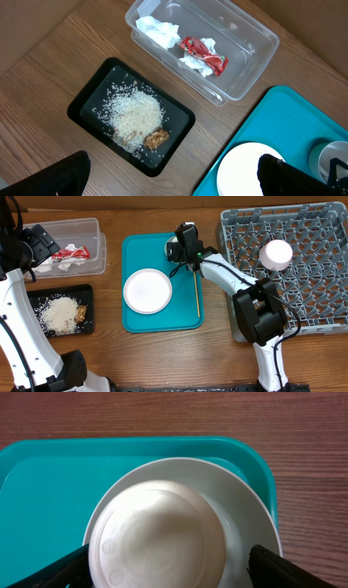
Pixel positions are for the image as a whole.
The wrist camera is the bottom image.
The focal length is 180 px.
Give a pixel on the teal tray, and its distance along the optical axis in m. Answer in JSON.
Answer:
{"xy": [49, 485], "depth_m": 0.193}

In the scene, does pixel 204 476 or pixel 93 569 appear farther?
pixel 204 476

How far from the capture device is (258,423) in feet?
0.558

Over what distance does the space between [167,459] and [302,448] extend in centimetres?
12.5

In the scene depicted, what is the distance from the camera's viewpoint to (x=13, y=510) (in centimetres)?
19.2

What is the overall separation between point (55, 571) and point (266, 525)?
10.7 centimetres

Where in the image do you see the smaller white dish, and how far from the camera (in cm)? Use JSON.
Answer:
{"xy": [157, 536], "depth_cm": 7.7}

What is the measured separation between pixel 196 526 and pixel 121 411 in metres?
0.184

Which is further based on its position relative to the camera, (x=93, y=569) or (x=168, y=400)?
(x=168, y=400)

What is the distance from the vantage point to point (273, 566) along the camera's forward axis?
7.3cm

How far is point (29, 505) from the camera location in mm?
190

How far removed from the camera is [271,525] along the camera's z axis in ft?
0.328

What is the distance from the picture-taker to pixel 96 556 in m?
0.072

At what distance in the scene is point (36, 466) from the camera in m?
0.205

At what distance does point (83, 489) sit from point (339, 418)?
252 millimetres

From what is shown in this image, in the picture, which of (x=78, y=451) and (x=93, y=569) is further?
(x=78, y=451)

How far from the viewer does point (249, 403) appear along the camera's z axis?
17.9 centimetres

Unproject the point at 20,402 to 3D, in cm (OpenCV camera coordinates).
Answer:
(-21.5, -12.3, 24.8)

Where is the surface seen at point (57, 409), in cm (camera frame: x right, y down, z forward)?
(-15.0, -10.4, 22.9)
